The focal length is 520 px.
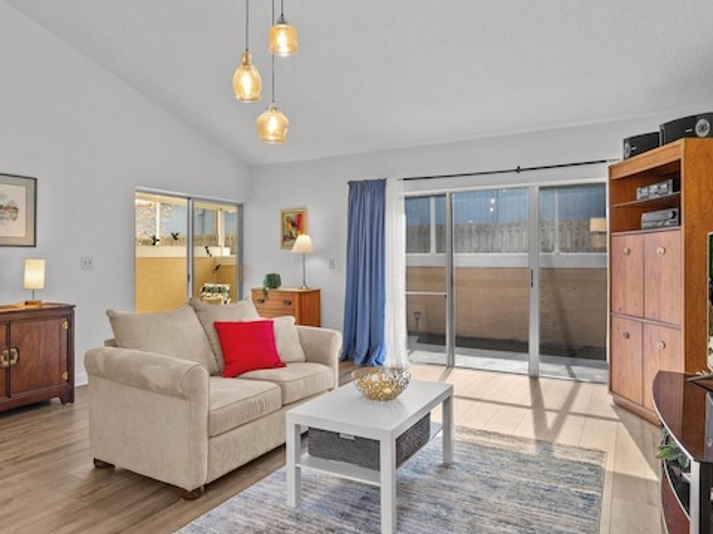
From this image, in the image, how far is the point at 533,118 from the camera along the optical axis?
15.2 ft

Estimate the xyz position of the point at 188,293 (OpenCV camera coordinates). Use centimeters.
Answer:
(-191, 30, 586)

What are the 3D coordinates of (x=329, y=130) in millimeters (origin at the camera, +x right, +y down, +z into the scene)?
(-281, -1424, 5329)

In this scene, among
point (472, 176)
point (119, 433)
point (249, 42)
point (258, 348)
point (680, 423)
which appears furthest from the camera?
point (472, 176)

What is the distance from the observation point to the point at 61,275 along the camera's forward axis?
451 cm

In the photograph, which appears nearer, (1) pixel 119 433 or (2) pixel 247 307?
(1) pixel 119 433

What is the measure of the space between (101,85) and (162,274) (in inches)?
77.7

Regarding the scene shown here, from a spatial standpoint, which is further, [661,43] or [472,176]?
[472,176]

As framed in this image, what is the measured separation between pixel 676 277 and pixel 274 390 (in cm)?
263

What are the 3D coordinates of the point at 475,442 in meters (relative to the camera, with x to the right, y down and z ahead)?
(0.73, 1.08, 3.29)

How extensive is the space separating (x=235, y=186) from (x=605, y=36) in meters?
4.37

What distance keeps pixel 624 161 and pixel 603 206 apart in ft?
2.97

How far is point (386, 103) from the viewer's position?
464 cm

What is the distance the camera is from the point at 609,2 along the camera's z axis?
3.03 m

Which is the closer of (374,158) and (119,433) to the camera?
(119,433)

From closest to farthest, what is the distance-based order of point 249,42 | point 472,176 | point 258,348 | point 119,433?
1. point 119,433
2. point 258,348
3. point 249,42
4. point 472,176

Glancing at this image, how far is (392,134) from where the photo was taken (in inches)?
208

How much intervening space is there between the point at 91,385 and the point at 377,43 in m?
2.97

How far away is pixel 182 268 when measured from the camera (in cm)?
579

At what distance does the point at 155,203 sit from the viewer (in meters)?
5.41

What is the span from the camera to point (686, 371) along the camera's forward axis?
3313 millimetres

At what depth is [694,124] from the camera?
3.35 m

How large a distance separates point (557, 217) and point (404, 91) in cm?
190
